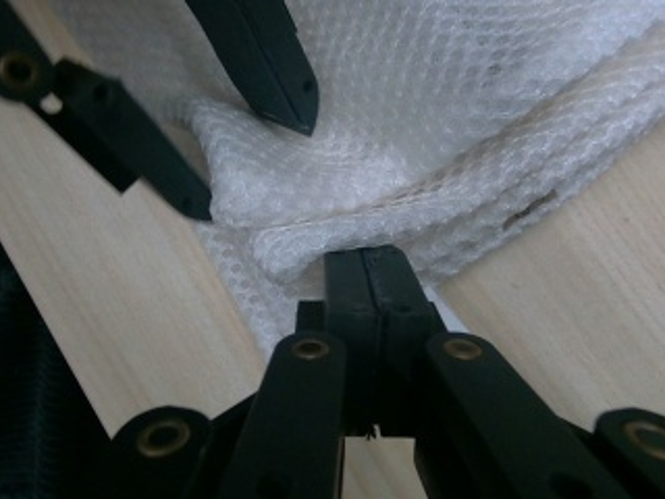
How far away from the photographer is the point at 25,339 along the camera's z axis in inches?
5.74

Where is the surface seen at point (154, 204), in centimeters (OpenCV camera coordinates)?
(-5.1, -1.3, 12.8)

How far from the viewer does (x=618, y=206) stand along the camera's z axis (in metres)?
0.116

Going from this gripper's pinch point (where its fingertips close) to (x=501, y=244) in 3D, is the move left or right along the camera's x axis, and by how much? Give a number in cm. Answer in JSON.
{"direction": "right", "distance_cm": 3.7}

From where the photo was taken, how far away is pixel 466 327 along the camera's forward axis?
11.7cm

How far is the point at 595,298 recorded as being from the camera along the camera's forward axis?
0.378 feet

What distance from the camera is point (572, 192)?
0.359ft

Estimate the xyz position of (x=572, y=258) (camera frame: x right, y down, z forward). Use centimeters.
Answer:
(6.1, 0.2, 11.6)

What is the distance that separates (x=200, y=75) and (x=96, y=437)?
120mm

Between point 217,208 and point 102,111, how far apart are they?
0.031 metres

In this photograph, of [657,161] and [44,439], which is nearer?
[657,161]

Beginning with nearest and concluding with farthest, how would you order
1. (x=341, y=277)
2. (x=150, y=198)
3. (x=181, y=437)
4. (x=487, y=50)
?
(x=181, y=437) < (x=341, y=277) < (x=487, y=50) < (x=150, y=198)

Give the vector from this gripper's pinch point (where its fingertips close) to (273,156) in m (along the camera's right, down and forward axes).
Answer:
(-0.020, -0.027, -0.010)

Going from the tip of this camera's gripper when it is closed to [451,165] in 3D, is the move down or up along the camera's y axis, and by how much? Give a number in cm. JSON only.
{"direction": "up", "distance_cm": 2.6}

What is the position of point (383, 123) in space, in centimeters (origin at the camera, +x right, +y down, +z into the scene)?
(1.3, -3.2, 11.4)

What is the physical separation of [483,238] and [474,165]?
17mm

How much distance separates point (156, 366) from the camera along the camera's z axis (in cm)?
12.4

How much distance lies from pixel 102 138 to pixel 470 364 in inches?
3.02

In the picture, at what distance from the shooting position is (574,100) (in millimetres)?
110

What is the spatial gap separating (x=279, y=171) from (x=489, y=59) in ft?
0.188

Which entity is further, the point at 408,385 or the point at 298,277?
the point at 298,277

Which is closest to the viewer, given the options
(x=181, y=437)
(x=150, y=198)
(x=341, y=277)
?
(x=181, y=437)

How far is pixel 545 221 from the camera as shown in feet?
0.385

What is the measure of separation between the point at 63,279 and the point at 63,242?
1.1cm

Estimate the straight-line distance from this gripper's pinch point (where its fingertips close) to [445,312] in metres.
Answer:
0.024

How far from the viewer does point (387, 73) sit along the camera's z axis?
11.1cm

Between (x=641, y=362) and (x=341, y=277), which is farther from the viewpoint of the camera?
(x=641, y=362)
